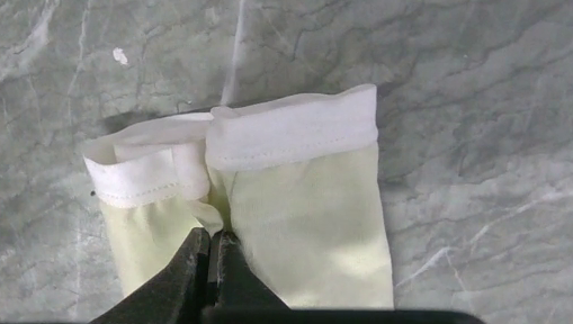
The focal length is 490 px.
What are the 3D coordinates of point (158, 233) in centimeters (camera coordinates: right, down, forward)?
(-4.4, 2.4, 16.2)

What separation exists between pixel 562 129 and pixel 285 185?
0.09 metres

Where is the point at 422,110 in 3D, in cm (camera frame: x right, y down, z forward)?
(4.1, -1.5, 15.4)

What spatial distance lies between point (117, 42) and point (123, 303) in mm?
86

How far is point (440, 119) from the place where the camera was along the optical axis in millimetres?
155

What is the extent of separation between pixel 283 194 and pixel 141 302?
7.6 centimetres

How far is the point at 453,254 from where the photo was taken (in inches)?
6.82

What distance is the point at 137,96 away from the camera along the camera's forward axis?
0.489ft

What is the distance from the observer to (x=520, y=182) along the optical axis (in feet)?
0.54

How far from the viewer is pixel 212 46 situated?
0.473 ft

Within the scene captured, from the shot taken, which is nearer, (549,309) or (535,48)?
(535,48)

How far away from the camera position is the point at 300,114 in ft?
0.48

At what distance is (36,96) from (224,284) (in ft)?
0.31

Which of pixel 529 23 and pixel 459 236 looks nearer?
pixel 529 23

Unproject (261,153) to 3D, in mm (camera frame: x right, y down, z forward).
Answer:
(-8, -3, 151)

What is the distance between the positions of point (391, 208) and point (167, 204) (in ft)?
0.24

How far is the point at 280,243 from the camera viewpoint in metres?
0.16

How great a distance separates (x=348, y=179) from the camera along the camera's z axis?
0.513 feet

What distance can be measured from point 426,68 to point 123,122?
0.307 feet

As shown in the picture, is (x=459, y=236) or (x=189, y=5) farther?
(x=459, y=236)

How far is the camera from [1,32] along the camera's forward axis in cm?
14.0
